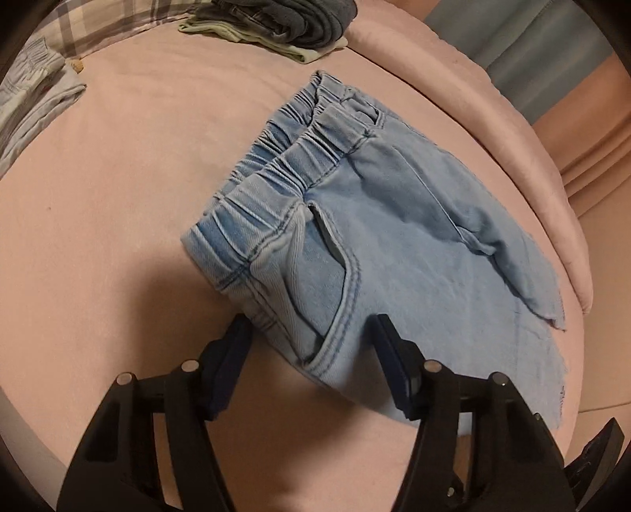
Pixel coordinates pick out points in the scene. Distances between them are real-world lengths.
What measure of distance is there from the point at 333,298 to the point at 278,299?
26 mm

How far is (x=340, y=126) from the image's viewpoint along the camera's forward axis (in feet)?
0.448

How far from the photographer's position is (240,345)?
0.287 ft

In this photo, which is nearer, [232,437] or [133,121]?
[232,437]

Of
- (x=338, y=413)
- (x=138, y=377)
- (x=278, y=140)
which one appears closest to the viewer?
(x=138, y=377)

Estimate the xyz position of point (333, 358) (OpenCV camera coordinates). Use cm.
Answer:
(0.7, 4.6, 10.5)

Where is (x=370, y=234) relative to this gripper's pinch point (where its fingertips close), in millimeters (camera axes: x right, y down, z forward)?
(29, -48, 2)

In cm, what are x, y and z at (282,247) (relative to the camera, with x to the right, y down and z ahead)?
(-1.6, -0.5, 10.9)

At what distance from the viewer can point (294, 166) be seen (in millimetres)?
125

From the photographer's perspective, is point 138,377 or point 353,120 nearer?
point 138,377

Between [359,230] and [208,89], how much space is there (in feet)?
0.575

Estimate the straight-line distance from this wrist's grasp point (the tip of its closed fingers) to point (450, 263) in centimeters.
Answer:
9.9

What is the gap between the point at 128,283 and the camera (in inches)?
3.46

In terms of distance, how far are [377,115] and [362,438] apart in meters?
0.210

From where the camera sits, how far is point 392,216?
0.472 feet

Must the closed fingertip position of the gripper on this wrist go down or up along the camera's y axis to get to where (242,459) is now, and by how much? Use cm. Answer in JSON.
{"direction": "down", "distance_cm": 5.7}

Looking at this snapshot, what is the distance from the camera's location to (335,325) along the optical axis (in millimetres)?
109

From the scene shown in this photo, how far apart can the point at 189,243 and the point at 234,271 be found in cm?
2.8

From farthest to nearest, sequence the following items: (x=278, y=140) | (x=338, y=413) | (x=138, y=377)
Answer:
(x=278, y=140)
(x=338, y=413)
(x=138, y=377)

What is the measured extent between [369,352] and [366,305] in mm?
24

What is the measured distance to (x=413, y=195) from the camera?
0.459 ft

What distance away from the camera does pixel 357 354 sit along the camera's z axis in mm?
110

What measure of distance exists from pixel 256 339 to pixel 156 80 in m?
0.234

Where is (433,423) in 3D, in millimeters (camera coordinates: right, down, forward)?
(30, 43, 47)

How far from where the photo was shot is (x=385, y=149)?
13.6 cm

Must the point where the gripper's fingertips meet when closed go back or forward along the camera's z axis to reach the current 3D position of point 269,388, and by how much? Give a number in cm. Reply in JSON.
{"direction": "back", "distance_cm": 3.5}

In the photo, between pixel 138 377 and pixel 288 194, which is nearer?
pixel 138 377
